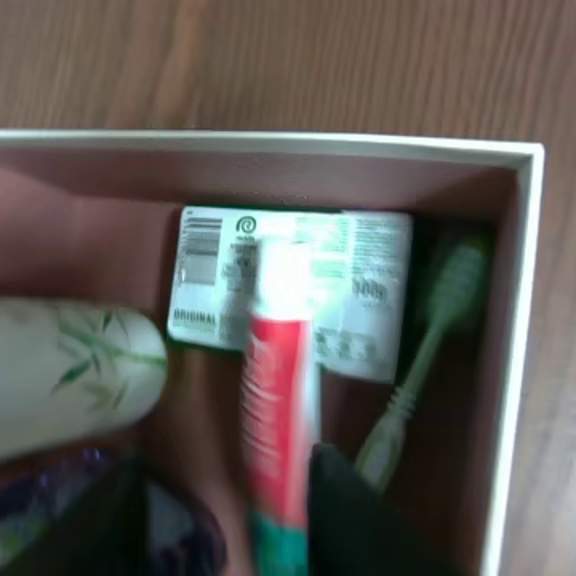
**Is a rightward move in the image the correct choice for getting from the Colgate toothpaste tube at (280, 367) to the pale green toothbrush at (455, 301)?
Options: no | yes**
yes

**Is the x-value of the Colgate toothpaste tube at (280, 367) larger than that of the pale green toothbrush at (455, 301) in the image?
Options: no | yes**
no

